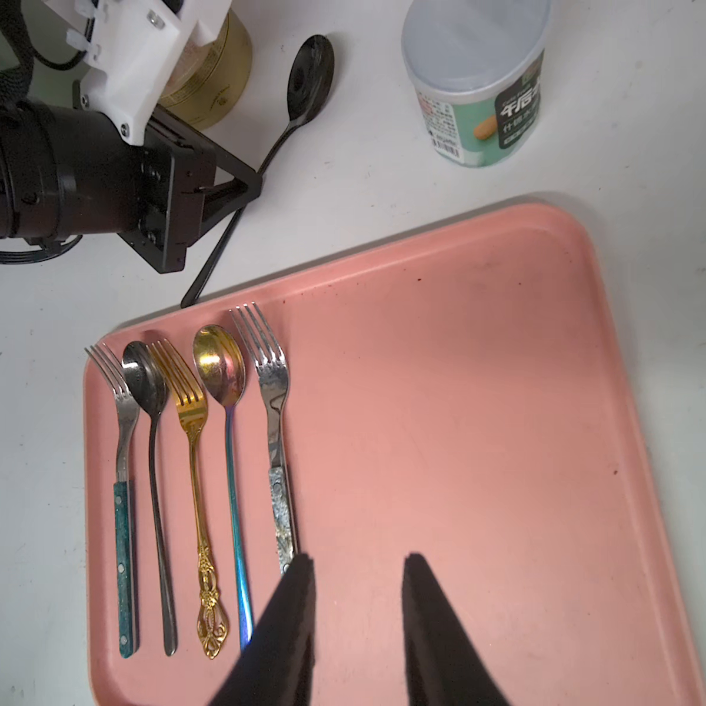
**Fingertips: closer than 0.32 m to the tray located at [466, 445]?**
Yep.

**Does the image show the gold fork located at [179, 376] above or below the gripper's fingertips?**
Above.

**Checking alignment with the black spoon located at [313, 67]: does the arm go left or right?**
left

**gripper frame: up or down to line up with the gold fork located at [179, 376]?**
down

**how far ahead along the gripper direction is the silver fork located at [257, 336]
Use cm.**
19.5

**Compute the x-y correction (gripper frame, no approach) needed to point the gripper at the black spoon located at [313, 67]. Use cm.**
left 3.3, up 12.9

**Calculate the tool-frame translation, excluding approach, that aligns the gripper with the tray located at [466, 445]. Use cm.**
right 6.2, down 5.9

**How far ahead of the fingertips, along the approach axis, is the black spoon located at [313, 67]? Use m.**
0.269

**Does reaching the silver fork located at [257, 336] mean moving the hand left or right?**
left

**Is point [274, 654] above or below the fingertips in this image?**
Below.

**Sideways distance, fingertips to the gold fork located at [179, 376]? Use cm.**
left 13.5

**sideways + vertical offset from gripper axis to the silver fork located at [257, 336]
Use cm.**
left 7.2, down 3.1

